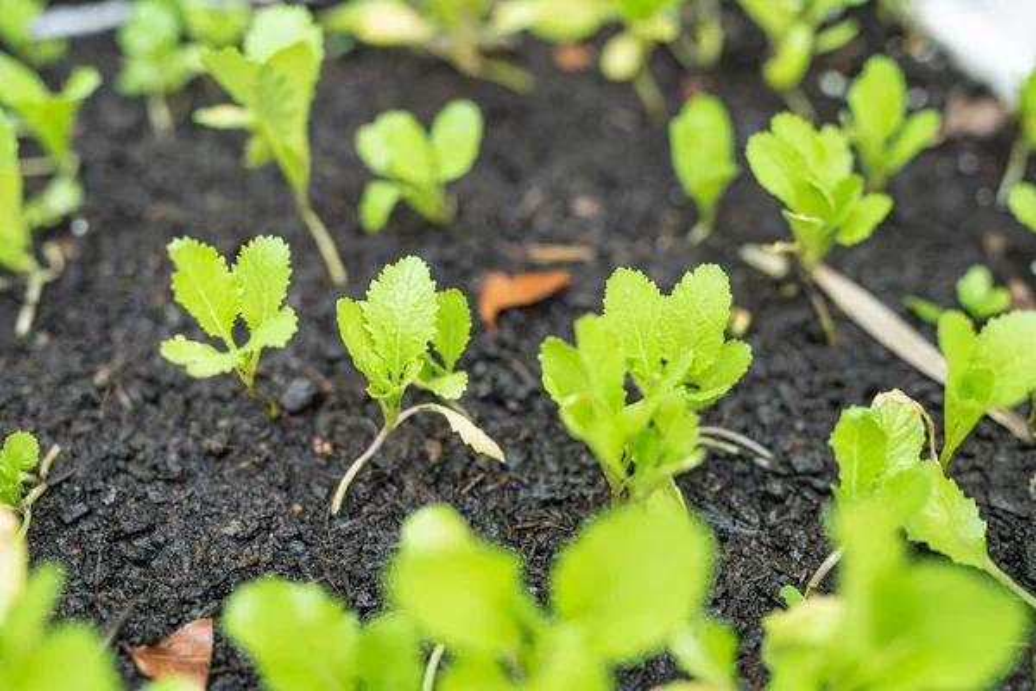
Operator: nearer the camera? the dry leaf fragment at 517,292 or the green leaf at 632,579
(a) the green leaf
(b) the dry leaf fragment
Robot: a
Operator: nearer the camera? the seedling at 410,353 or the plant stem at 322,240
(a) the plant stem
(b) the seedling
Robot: b
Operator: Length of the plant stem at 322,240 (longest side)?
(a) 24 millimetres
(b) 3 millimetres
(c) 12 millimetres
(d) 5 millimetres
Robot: a
